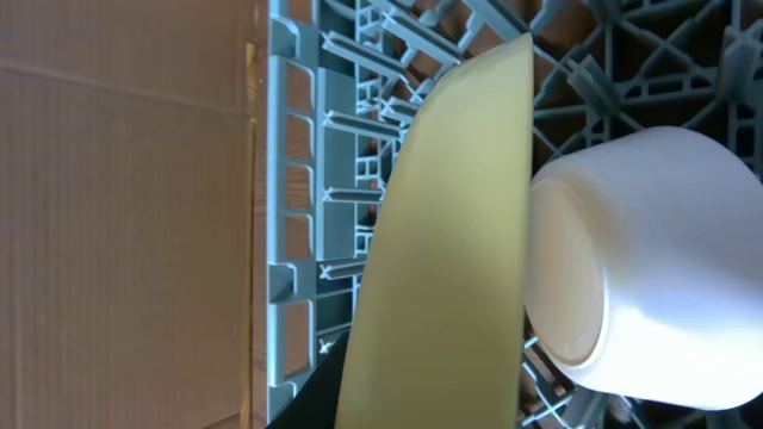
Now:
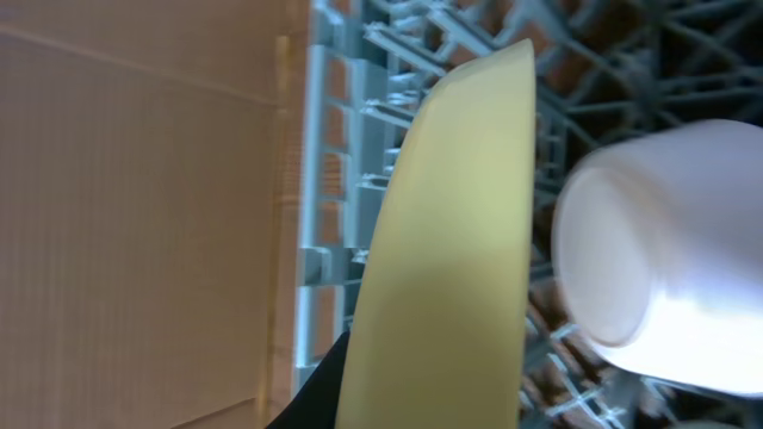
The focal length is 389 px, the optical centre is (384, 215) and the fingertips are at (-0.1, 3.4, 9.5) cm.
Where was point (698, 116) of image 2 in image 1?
[656, 118]
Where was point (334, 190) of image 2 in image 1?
[301, 203]
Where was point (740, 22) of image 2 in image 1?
[690, 22]
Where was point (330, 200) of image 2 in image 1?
[296, 214]
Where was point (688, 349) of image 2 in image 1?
[645, 366]
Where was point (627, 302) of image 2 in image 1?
[586, 317]
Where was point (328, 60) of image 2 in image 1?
[287, 70]
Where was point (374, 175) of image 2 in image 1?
[333, 189]
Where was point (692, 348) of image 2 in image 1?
[648, 364]
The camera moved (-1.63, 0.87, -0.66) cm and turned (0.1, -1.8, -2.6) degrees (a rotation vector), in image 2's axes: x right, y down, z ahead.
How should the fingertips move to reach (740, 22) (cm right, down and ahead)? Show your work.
Match in image 1: (690, 22)
Lens distortion: small
Corrected for the turn = (690, 22) rotated by (-0.1, 1.8, 2.6) degrees = (719, 33)
Shift in x = 719 - 740 = -21 px
Pixels from centre = 719 - 384 = 335 px
Depth = (focal length * move right - pixels from centre * move ahead) / shift = (389 * (-1.63) - 335 * (-0.66)) / (-21) = (-634.07 - (-221.1)) / (-21) = -412.97 / (-21) = 19.7 cm
Right of the camera ≈ 18.3 cm
Down from the camera ≈ -9.9 cm
From the fingertips = (right, down, depth) - fingertips = (18.3, -9.9, 19.7) - (-0.1, 3.4, 9.5) = (18.4, -13.3, 10.2) cm
If I closed now, would that point be between the fingertips? no
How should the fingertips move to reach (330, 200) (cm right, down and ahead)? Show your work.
Match in image 1: (296, 214)
Lens distortion: small
Corrected for the turn = (296, 214) rotated by (-0.1, 1.8, 2.6) degrees = (309, 211)
Shift in x = 309 - 330 = -21 px
Pixels from centre = 309 - 384 = -75 px
Depth = (focal length * move right - pixels from centre * move ahead) / shift = (389 * (-1.63) - (-75) * (-0.66)) / (-21) = (-634.07 - 49.5) / (-21) = -683.57 / (-21) = 32.6 cm
Right of the camera = (x - centre x) * depth / focal length = (330 - 384) * 32.6 / 389 = -4.5 cm
Down from the camera = (y - centre y) * depth / focal length = (200 - 215) * 32.6 / 389 = -1.3 cm
From the fingertips = (right, down, depth) - fingertips = (-4.5, -1.3, 32.6) - (-0.1, 3.4, 9.5) = (-4.4, -4.7, 23.1) cm
If I closed now, would that point be between the fingertips? no
